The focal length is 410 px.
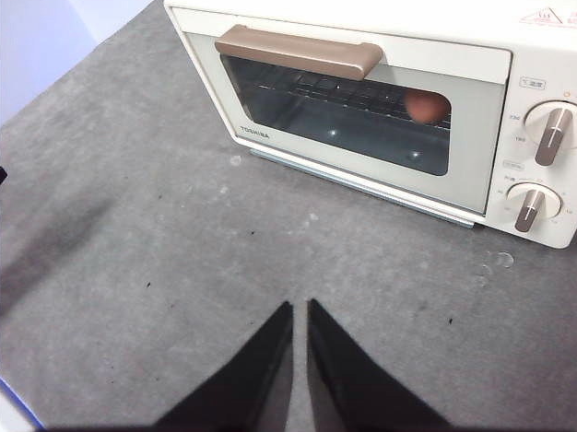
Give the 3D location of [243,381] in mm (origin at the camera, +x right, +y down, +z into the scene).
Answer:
(-8, 31, 78)

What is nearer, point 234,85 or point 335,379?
point 335,379

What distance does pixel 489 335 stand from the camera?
33.1cm

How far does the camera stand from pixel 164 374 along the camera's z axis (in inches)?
15.14

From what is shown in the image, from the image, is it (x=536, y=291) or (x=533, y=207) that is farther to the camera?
(x=536, y=291)

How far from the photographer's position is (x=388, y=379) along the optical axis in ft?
0.259

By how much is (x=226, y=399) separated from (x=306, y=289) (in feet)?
1.074

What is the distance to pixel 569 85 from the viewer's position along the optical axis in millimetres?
223

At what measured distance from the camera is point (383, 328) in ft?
1.167

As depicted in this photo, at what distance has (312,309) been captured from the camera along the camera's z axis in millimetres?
119

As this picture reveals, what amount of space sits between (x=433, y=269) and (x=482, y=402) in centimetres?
11.4

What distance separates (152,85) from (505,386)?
63.3cm

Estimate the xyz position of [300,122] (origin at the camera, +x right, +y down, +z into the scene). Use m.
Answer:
(0.014, -0.113, 0.502)

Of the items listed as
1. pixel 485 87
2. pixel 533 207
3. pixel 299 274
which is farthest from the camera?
pixel 299 274

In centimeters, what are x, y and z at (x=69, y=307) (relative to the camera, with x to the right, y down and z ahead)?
(-23.7, 9.9, 45.8)

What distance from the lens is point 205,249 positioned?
45.8 centimetres

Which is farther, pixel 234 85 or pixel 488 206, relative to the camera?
pixel 234 85

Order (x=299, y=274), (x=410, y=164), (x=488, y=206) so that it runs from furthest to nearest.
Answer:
1. (x=299, y=274)
2. (x=410, y=164)
3. (x=488, y=206)

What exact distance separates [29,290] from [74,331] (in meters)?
0.097

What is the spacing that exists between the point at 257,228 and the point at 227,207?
2.11 inches

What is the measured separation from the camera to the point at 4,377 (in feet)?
1.401

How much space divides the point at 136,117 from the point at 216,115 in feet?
0.445

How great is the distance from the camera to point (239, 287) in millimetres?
418
